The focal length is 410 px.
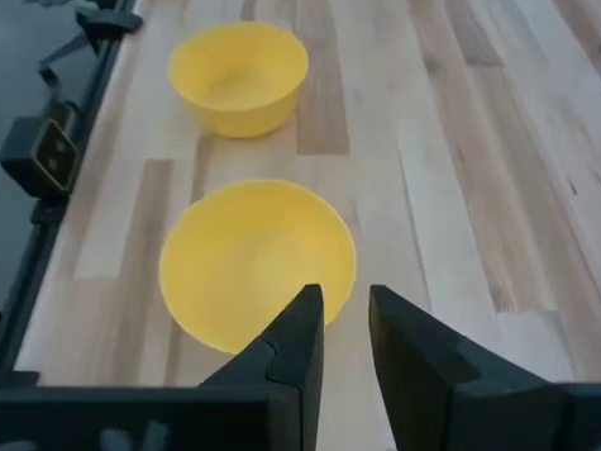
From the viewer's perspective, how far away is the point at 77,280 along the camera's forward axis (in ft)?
0.971

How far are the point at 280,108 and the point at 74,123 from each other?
0.628ft

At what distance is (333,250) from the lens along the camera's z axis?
27.4 centimetres

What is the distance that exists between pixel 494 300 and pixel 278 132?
224mm

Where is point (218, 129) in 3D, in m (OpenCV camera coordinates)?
(-0.070, -0.082, 0.353)

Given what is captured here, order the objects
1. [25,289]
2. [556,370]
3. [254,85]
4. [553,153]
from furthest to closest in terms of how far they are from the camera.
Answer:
[254,85], [553,153], [25,289], [556,370]

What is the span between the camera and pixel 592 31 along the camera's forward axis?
452 mm

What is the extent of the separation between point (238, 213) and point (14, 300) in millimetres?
167

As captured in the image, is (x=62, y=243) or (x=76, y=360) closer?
(x=76, y=360)

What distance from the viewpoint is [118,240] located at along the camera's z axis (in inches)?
12.36

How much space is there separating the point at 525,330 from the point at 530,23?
14.55 inches

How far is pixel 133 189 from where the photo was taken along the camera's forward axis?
0.339m

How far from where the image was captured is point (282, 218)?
0.982ft

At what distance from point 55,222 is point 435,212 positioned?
0.299 meters

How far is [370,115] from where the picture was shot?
15.06 inches

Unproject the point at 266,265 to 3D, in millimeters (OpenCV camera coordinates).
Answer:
(-24, 29, 297)

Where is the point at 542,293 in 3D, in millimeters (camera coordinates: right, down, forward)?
(171, 48, 287)

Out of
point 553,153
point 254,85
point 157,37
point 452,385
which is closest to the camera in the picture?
point 452,385

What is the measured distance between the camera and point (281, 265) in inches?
11.68

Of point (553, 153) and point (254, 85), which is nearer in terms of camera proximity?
point (553, 153)

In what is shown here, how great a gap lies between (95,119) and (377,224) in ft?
0.902

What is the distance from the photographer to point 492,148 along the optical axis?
0.360 meters
